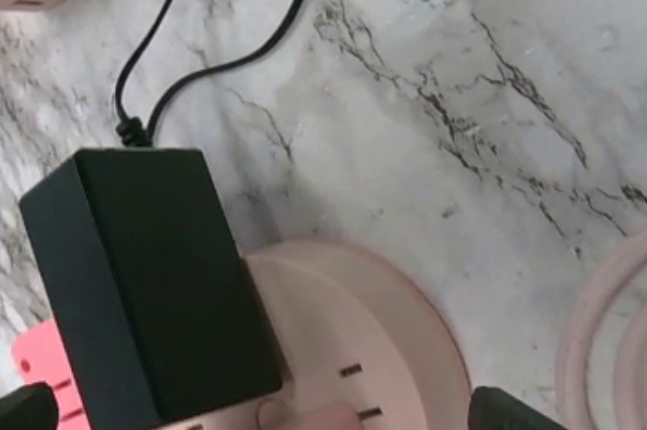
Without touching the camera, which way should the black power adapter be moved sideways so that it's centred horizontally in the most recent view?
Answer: right
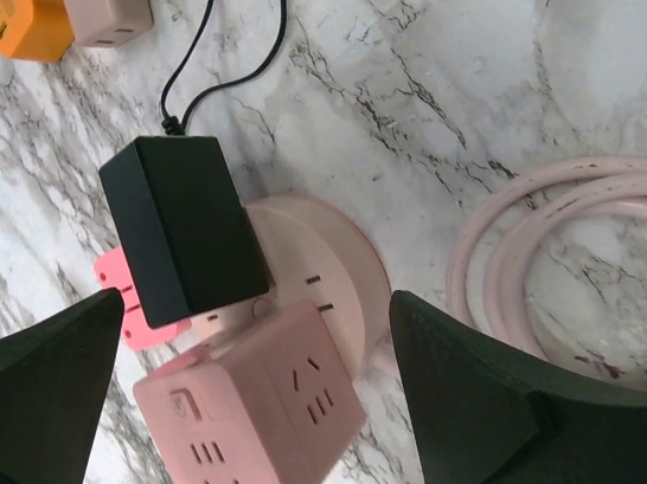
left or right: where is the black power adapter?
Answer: left
